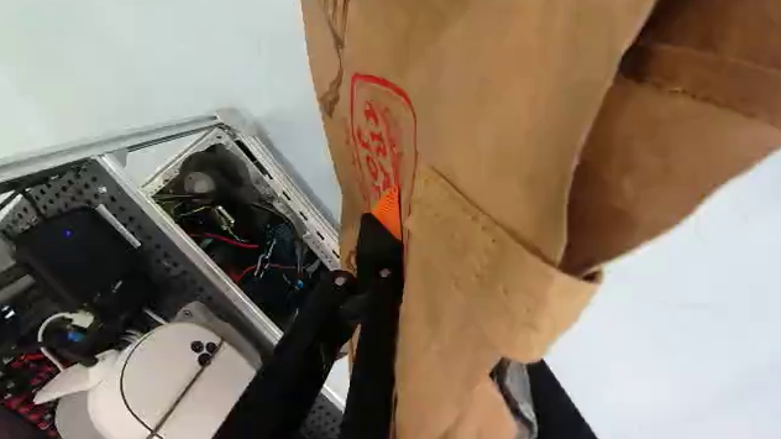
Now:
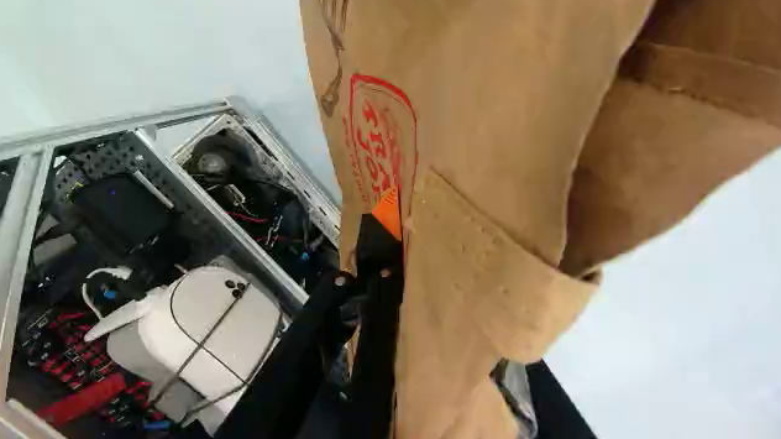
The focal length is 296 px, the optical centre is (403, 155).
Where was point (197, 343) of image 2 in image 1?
[149, 429]
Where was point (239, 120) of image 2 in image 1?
[231, 135]
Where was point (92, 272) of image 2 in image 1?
[49, 318]
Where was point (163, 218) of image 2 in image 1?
[128, 259]
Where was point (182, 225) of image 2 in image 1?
[150, 267]
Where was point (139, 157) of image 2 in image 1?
[102, 189]
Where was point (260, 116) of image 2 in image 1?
[255, 130]
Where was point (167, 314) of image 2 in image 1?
[116, 392]
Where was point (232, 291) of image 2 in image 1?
[199, 356]
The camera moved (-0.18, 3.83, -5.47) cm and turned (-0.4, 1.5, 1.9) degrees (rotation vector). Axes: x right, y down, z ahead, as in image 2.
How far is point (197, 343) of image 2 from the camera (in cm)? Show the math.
Same point in image 1: (149, 429)
Lens distortion: too large to triangulate
Depth ≈ 25.1 cm
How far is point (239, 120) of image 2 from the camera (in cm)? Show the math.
Same point in image 1: (231, 135)
Lens distortion: small
Corrected for the turn = (231, 135) rotated by (0.4, -1.5, -1.9) degrees = (220, 139)
Shift in x = 220 − 239 = -19 px
Pixels from centre = 220 − 403 = -183 px
Depth = (focal length × move right − pixels from centre × move ahead) ÷ shift = (296 × (-0.18) − (-183) × (-5.47)) ÷ (-19) = (-53.28 − 1001.01) ÷ (-19) = -1054.29 ÷ (-19) = 55.5 cm
